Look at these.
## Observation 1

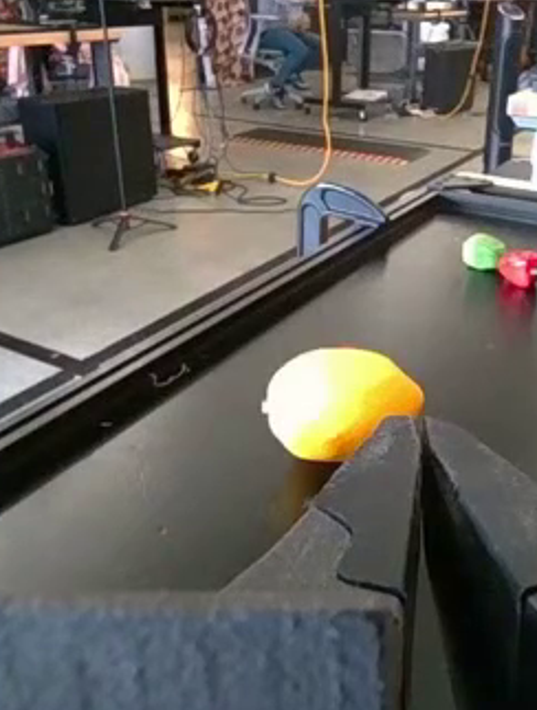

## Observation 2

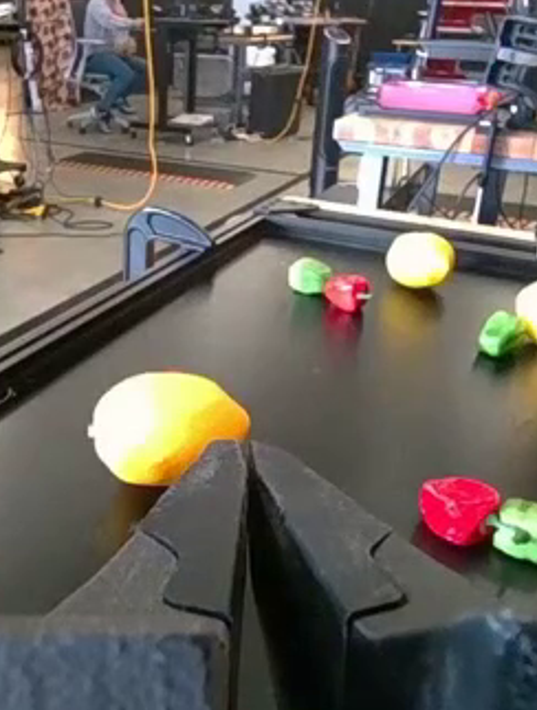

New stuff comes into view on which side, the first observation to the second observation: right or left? right
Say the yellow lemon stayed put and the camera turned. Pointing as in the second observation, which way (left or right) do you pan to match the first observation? left
